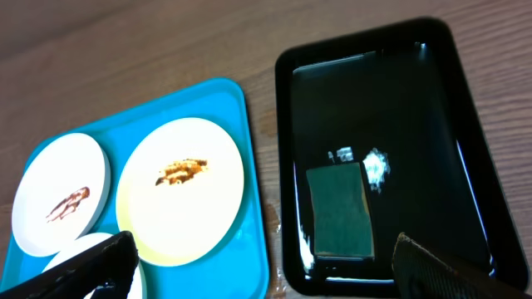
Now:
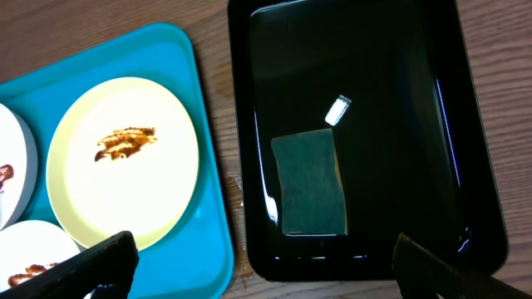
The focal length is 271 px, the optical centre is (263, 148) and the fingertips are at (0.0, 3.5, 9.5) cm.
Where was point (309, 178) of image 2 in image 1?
[338, 204]
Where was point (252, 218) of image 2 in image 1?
[287, 237]
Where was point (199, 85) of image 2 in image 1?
[247, 126]
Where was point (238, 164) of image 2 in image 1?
[277, 192]
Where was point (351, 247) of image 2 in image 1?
[377, 269]
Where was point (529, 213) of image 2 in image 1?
out of view
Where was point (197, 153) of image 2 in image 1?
[242, 182]
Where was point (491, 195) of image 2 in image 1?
[509, 227]
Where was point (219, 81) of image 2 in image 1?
[264, 123]
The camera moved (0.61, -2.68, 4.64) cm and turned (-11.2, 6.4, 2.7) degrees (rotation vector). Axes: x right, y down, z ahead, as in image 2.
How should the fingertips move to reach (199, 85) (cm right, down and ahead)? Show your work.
Match in image 1: (247, 126)
Lens distortion: small
With the camera's turn undone = (247, 126) rotated by (11.2, -6.4, -2.7) degrees = (213, 72)
Shift in x = 213 - 199 = 14 px
Pixels from centre = 213 - 263 = -50 px
Depth = (focal length * move right - pixels from centre * move ahead) / shift = (271 * 0.61 - (-50) * 4.64) / 14 = (165.31 - (-232)) / 14 = 397.31 / 14 = 28.4 cm
Right of the camera = (x - centre x) * depth / focal length = (199 - 263) * 28.4 / 271 = -6.7 cm
Down from the camera = (y - centre y) * depth / focal length = (85 - 148) * 28.4 / 271 = -6.6 cm
From the fingertips = (right, down, depth) - fingertips = (-6.7, -6.6, 28.4) - (0.0, 3.5, 9.5) = (-6.7, -10.1, 18.9) cm
Between the fingers? no
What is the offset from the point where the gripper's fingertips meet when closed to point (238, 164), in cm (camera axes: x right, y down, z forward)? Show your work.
Match in image 1: (277, 192)
Lens distortion: small
With the camera's turn undone = (277, 192) rotated by (11.2, -6.4, -2.7) degrees = (247, 139)
Shift in y = 139 - 164 = -25 px
Pixels from centre = 139 - 148 = -9 px
Depth = (focal length * move down - pixels from centre * move ahead) / shift = (271 * (-2.68) - (-9) * 4.64) / (-25) = (-726.28 - (-41.76)) / (-25) = -684.52 / (-25) = 27.4 cm
Right of the camera = (x - centre x) * depth / focal length = (238 - 263) * 27.4 / 271 = -2.5 cm
Down from the camera = (y - centre y) * depth / focal length = (164 - 148) * 27.4 / 271 = 1.6 cm
From the fingertips = (right, down, depth) - fingertips = (-2.5, 1.6, 27.4) - (0.0, 3.5, 9.5) = (-2.5, -1.9, 17.9) cm
Between the fingers? no
